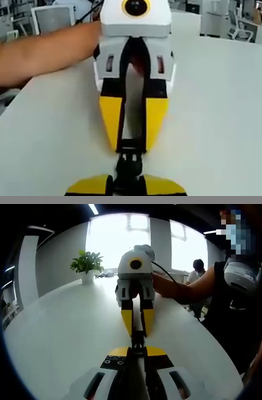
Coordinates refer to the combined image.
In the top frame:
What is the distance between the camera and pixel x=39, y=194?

0.108 m

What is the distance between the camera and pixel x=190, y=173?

0.128 m

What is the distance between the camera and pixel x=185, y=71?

0.308 m

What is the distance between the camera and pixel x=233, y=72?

0.314 m

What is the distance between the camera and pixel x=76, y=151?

0.150 m

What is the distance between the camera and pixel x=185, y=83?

0.268 m

